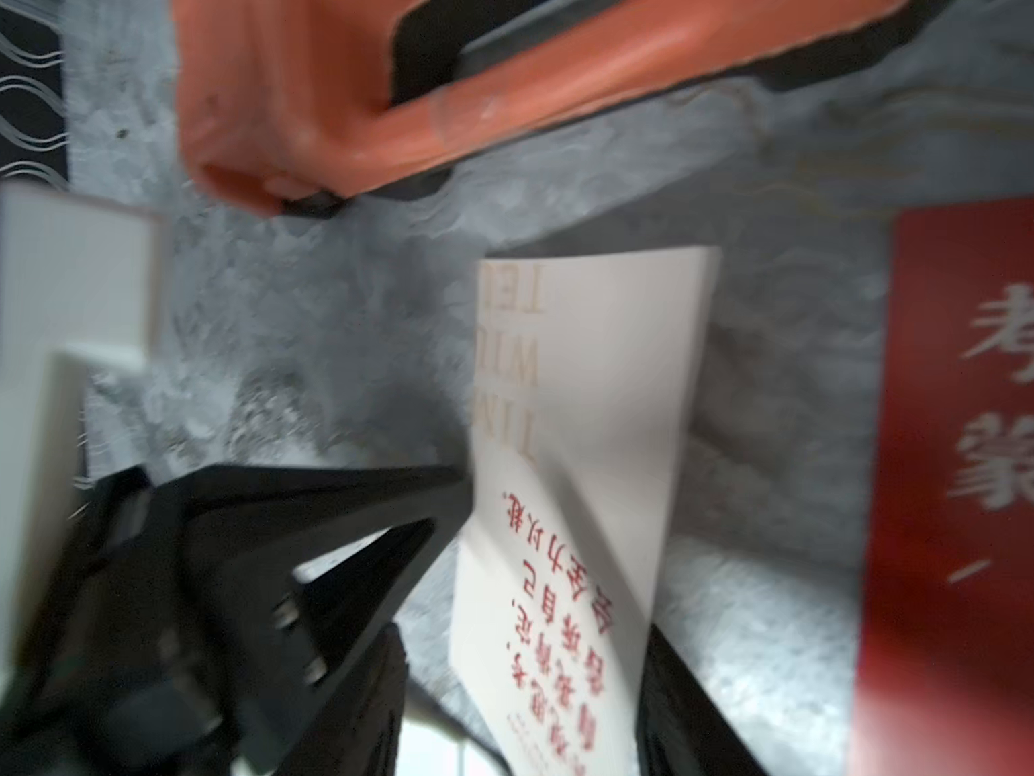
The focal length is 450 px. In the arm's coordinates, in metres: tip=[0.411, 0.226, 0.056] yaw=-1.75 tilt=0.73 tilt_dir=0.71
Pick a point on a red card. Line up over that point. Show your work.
Red card: at (1019, 676)
Spot straight below the gripper: (567, 612)
Offset right in the image ≈ 0.083 m
Offset up in the image ≈ 0.003 m
Image right, in the arm's axes = (cos(yaw), sin(yaw)) = (cos(-1.75), sin(-1.75)) = (-0.178, -0.984)
Image up, in the arm's axes = (-sin(yaw), cos(yaw)) = (0.984, -0.178)
Move = offset right · image right + offset up · image up = 0.083 · (-0.178, -0.984) + 0.003 · (0.984, -0.178) = (-0.012, -0.082) m
Target = tip + move = (0.411, 0.226) + (-0.012, -0.082) = (0.399, 0.144) m
Length of the move = √((-0.012)² + (-0.082)²) = 0.083 m
Already lined up (within 0.02 m)? 0.083 ≥ 0.02, so no
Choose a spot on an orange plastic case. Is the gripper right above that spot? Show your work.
Orange plastic case: at (294, 127)
Spot straight below the gripper: (567, 612)
Offset right in the image ≈ -0.060 m
Offset up in the image ≈ 0.113 m
Image right, in the arm's axes = (cos(yaw), sin(yaw)) = (cos(-1.75), sin(-1.75)) = (-0.178, -0.984)
Image up, in the arm's axes = (-sin(yaw), cos(yaw)) = (0.984, -0.178)
Move = offset right · image right + offset up · image up = -0.060 · (-0.178, -0.984) + 0.113 · (0.984, -0.178) = (0.122, 0.039) m
Target = tip + move = (0.411, 0.226) + (0.122, 0.039) = (0.533, 0.265) m
Length of the move = √(0.122² + 0.039²) = 0.128 m
Lined up (within 0.02 m)? 0.128 ≥ 0.02, so no
